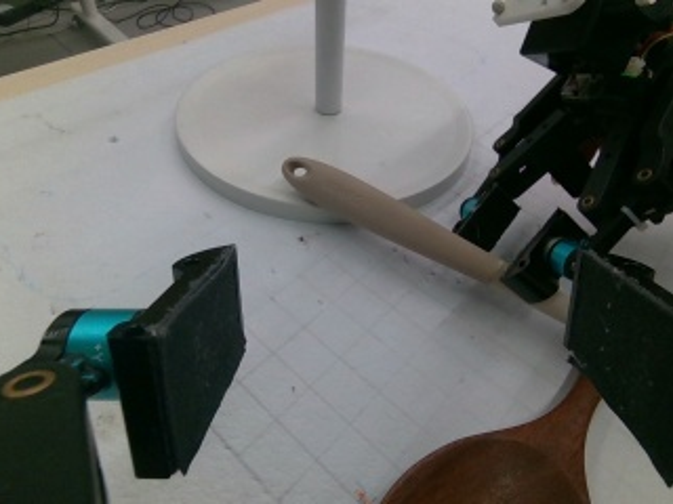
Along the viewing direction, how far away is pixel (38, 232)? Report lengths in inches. 10 in
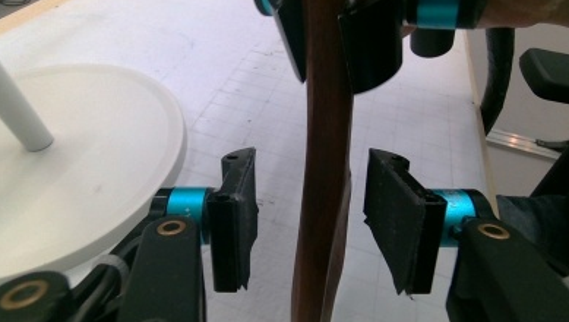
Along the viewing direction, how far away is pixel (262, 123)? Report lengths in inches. 11 in
